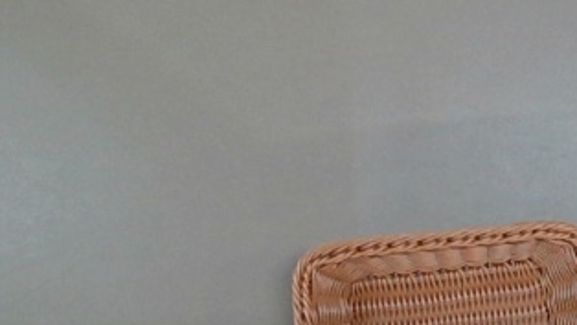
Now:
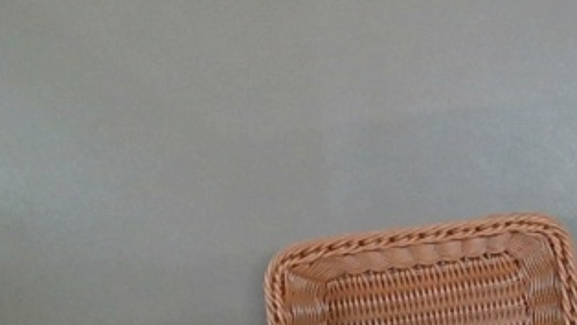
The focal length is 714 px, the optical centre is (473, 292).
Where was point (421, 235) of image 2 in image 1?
[449, 240]
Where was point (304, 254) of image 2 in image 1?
[332, 254]
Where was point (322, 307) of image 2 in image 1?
[346, 308]
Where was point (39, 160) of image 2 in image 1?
[72, 154]
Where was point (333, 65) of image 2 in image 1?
[366, 70]
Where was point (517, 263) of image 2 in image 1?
[540, 271]
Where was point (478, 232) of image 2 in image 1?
[505, 238]
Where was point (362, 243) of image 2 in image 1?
[391, 245]
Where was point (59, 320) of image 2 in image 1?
[85, 313]
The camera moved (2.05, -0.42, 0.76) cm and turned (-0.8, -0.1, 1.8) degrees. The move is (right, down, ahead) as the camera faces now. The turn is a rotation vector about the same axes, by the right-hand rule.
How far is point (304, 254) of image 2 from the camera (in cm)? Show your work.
Match in image 1: (332, 254)
Lens distortion: small
With the camera's turn undone = (332, 254) rotated by (0.8, 0.1, -1.8) degrees = (332, 248)
Parallax in x = 332 - 304 = 28 px
Pixels from centre = 332 - 473 = -141 px
Depth = (focal length · move right - pixels from centre · move ahead) / parallax = (714 · 2.05 - (-141) · 0.76) / 28 = (1463.7 - (-107.16)) / 28 = 1570.86 / 28 = 56.1 cm
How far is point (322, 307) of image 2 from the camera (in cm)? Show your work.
Match in image 1: (346, 308)
Lens distortion: small
With the camera's turn undone = (346, 308) rotated by (0.8, 0.1, -1.8) degrees = (348, 302)
Parallax in x = 348 - 322 = 26 px
Pixels from centre = 348 - 473 = -125 px
Depth = (focal length · move right - pixels from centre · move ahead) / parallax = (714 · 2.05 - (-125) · 0.76) / 26 = (1463.7 - (-95)) / 26 = 1558.7 / 26 = 60.0 cm
